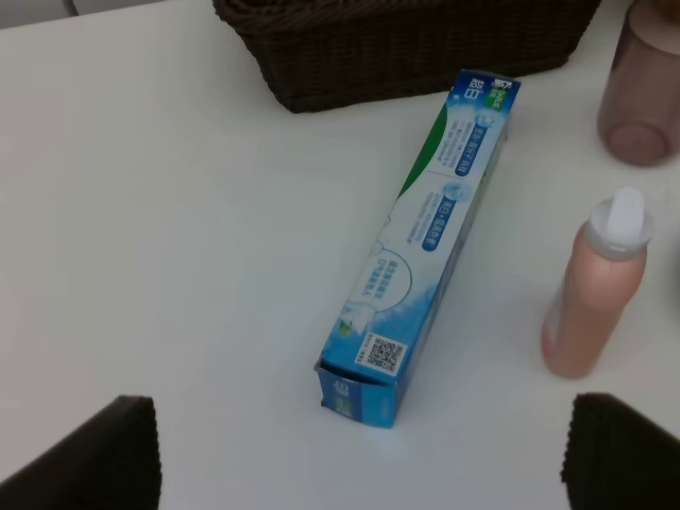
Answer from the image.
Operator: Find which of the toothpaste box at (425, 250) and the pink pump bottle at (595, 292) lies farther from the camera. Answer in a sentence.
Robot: Of the toothpaste box at (425, 250) and the pink pump bottle at (595, 292), the one sitting further away is the toothpaste box.
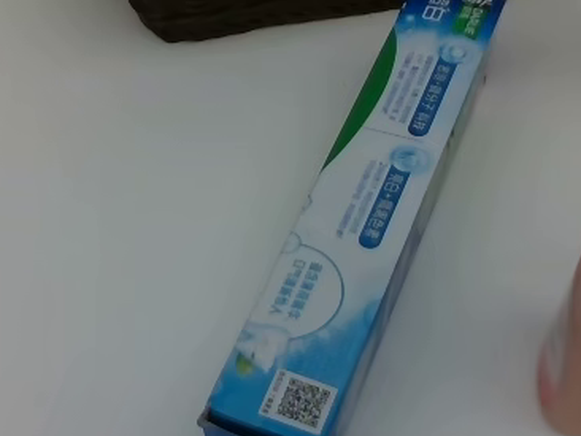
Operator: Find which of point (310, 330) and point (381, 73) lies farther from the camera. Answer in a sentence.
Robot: Of point (310, 330) and point (381, 73), the one sitting further away is point (381, 73).
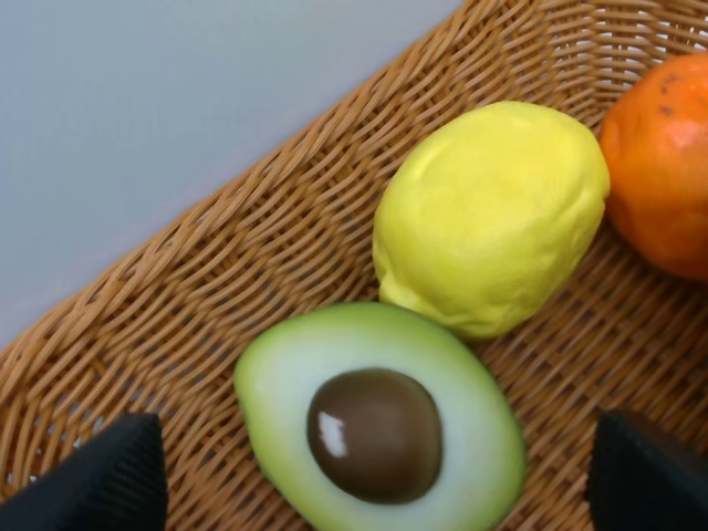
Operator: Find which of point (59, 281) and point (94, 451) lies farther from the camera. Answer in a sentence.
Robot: Of point (59, 281) and point (94, 451), the one sitting further away is point (59, 281).
